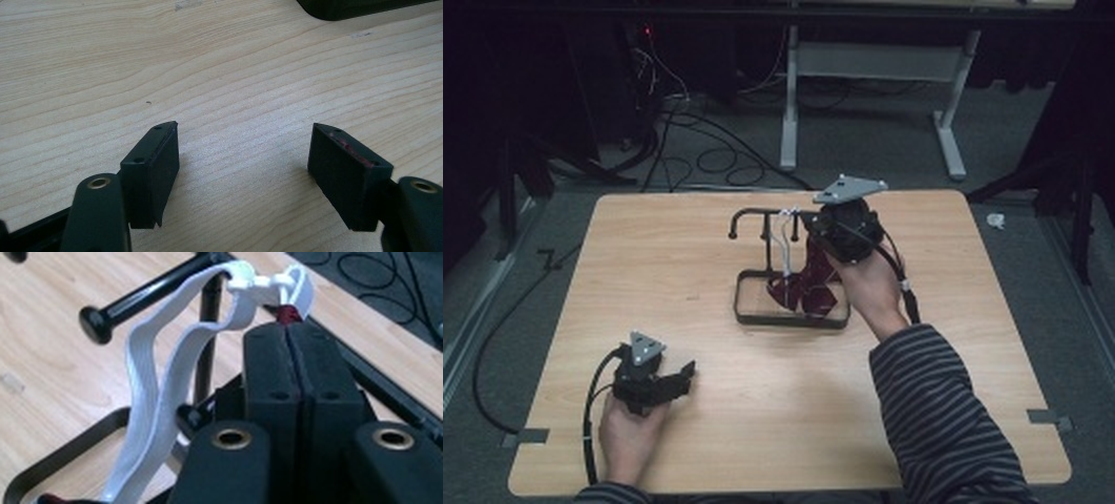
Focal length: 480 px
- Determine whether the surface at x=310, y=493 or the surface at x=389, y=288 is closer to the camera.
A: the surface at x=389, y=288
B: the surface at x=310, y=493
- B
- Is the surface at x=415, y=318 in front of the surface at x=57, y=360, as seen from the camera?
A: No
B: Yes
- A
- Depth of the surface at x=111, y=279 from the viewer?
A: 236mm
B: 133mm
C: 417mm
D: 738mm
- C
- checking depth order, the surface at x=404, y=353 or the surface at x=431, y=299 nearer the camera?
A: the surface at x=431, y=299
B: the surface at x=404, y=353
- B
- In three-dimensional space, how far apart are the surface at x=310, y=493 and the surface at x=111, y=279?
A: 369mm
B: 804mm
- A
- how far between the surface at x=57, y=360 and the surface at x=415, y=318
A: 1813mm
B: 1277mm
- B
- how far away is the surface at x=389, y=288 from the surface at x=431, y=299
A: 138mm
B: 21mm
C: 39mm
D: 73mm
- A
